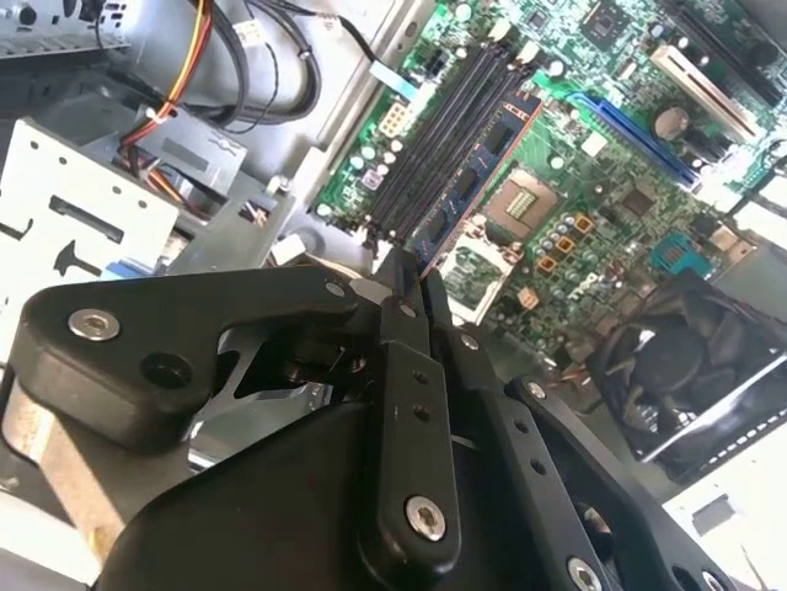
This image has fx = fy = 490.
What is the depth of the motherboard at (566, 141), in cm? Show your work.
Physical size ≈ 25.0 cm
Endpoints: (415, 45), (746, 256)
Apparent size = √((746 - 415)² + (256 - 45)²) = 393 px
Distance = focal length × physical size / apparent size = 490 × 25.0 / 393 = 31.2 cm
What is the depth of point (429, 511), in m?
0.06
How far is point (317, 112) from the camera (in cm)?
32.1
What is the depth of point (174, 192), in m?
0.32
